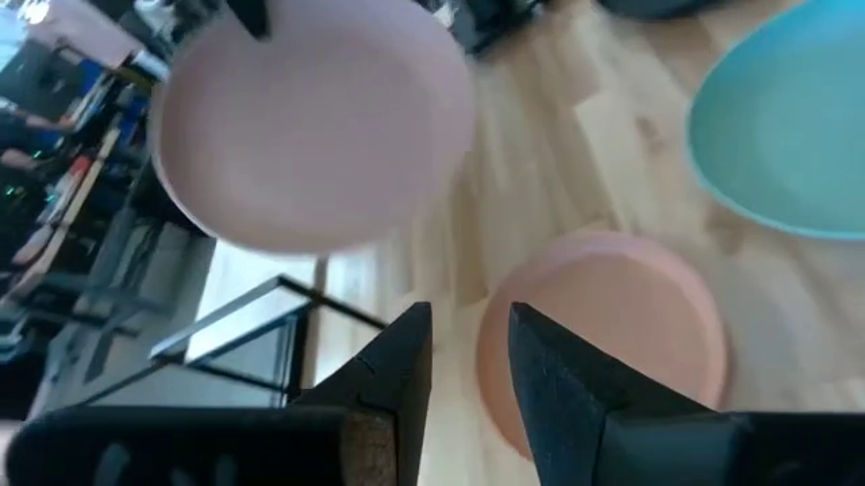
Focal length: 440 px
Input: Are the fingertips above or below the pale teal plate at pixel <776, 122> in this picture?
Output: The fingertips appear below the pale teal plate at pixel <776, 122> in the picture.
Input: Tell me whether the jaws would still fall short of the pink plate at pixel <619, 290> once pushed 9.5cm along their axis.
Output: Yes.
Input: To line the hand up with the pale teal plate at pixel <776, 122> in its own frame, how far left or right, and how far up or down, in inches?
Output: You'd move 9.7in to the right and 1.3in up.
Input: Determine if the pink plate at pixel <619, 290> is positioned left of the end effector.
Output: No.
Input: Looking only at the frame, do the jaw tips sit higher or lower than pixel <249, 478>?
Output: The jaw tips are higher in the frame.
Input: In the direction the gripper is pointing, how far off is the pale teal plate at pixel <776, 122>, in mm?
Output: Around 242mm to go.
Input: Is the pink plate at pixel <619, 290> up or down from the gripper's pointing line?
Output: Move down.
